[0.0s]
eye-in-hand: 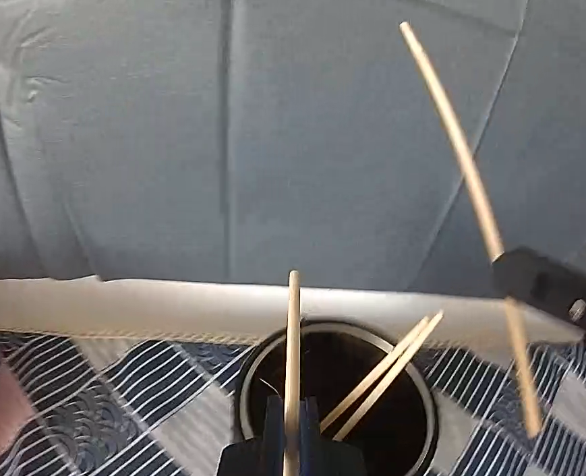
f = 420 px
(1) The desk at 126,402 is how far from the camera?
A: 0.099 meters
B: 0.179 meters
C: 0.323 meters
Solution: C
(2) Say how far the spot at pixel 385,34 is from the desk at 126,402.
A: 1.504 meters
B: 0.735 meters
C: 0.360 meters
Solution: C
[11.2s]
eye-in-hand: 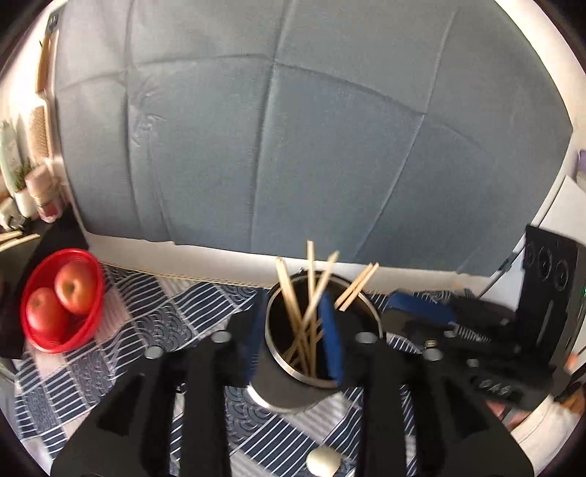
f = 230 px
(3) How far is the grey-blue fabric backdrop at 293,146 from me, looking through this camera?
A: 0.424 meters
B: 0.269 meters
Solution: B
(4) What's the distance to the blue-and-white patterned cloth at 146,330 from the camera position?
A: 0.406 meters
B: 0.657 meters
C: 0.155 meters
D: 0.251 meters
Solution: D
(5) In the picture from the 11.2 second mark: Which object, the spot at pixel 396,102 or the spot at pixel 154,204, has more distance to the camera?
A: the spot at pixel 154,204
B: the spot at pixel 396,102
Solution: A
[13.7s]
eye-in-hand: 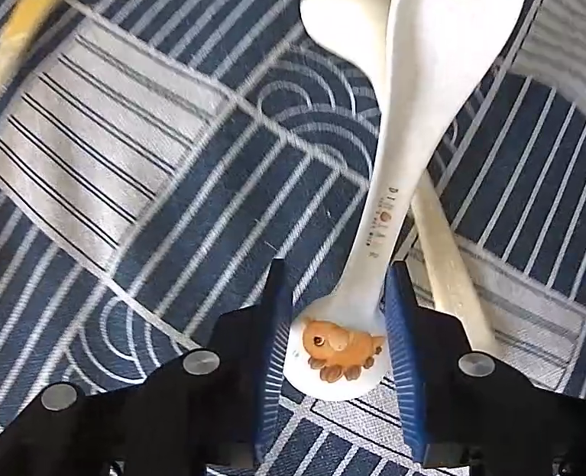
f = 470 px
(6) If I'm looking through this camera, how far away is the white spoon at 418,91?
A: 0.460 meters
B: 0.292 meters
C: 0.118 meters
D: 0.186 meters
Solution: C
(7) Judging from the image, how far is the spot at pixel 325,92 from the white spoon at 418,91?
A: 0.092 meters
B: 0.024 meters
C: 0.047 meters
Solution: C
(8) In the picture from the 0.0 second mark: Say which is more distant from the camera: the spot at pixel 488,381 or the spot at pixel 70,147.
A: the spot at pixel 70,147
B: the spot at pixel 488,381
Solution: B
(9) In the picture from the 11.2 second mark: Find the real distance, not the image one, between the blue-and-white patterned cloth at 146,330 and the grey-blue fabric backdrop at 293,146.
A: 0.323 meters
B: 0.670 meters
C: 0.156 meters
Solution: A
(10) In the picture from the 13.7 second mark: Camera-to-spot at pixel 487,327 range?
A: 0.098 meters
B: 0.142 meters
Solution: B
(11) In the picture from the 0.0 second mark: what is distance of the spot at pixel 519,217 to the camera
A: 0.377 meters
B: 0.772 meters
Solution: A
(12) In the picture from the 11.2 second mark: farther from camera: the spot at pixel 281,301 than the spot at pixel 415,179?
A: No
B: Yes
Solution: A
